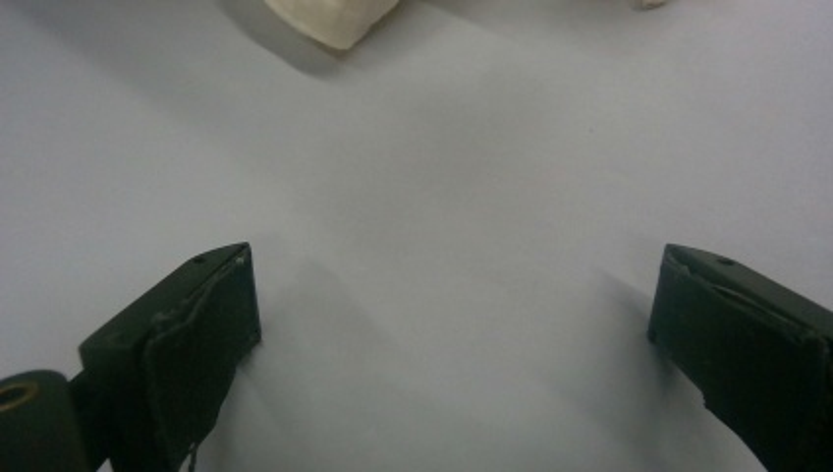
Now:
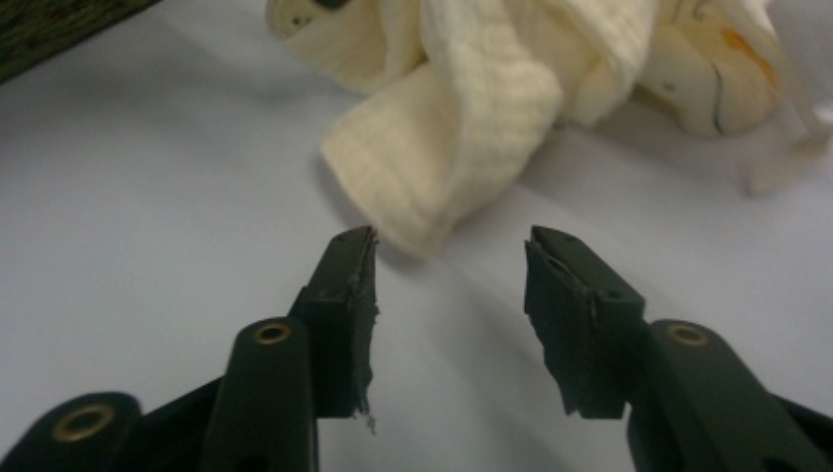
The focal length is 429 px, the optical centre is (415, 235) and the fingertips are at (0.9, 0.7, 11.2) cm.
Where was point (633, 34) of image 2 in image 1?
out of view
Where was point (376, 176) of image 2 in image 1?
out of view
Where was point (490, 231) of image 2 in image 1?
[406, 41]
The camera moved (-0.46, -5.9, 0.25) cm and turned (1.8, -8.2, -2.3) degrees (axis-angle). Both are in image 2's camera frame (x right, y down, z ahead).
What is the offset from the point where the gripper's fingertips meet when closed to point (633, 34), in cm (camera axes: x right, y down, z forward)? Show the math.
In image 1: out of view, so can't triangulate
Depth ≈ 11.6 cm
Right of the camera = (x - centre x) * depth / focal length = (633 - 415) * 11.6 / 429 = 5.9 cm
Down from the camera = (y - centre y) * depth / focal length = (34 - 235) * 11.6 / 429 = -5.4 cm
From the fingertips = (right, down, depth) - fingertips = (5.9, -5.4, 11.6) - (0.9, 0.7, 11.2) = (5.0, -6.1, 0.4) cm
Is that point where the fingertips would close? no
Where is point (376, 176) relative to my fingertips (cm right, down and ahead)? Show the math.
In image 1: out of view, so can't triangulate
Depth ≈ 11.9 cm
Right of the camera = (x - centre x) * depth / focal length = (376 - 415) * 11.9 / 429 = -1.1 cm
Down from the camera = (y - centre y) * depth / focal length = (176 - 235) * 11.9 / 429 = -1.6 cm
From the fingertips = (right, down, depth) - fingertips = (-1.1, -1.6, 11.9) - (0.9, 0.7, 11.2) = (-2.0, -2.3, 0.7) cm
Is that point where the fingertips would close? no
